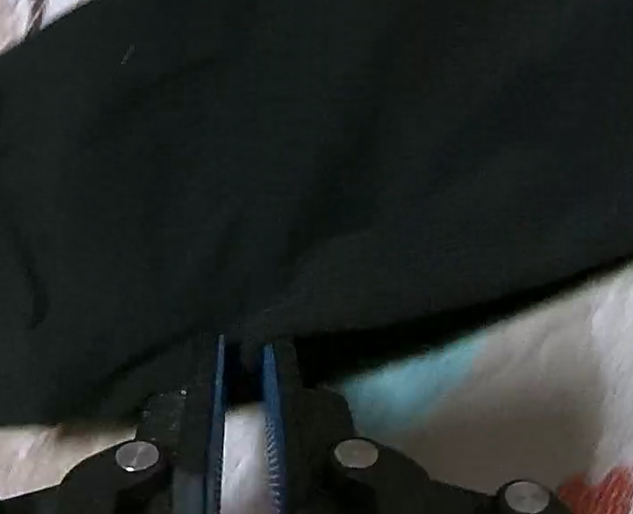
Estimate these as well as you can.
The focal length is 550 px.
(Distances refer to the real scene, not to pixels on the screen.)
[INFO] the spot at (x=572, y=179) distance from the spot at (x=249, y=30): 11.8 centimeters.
[INFO] nearest to cam (the spot at (x=171, y=500)|the black pants at (x=378, y=100)): The spot at (x=171, y=500).
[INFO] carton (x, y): Can't see any carton.
[INFO] distance between the spot at (x=420, y=86) and the spot at (x=315, y=204): 5.8 centimeters.
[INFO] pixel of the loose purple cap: Can't see any loose purple cap.
